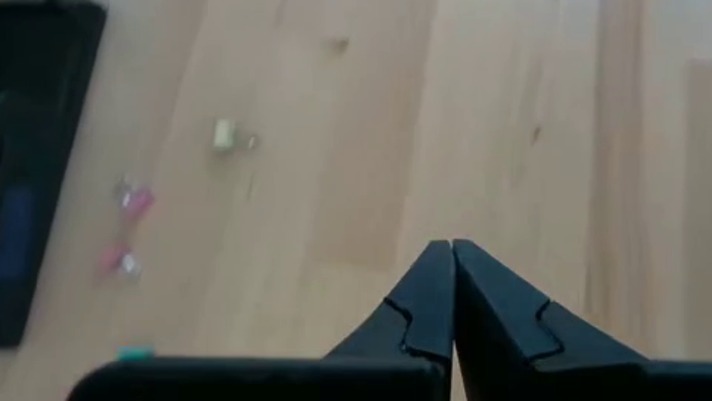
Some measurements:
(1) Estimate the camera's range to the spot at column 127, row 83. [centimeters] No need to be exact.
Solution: 30 cm.
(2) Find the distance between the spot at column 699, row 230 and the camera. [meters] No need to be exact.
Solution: 0.23 m.
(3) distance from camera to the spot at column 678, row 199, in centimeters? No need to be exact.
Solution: 24 cm.
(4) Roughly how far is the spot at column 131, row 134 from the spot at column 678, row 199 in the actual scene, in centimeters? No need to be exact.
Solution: 31 cm.
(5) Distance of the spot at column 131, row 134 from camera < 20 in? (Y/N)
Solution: Y.
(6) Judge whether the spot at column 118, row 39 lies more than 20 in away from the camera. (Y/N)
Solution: N.
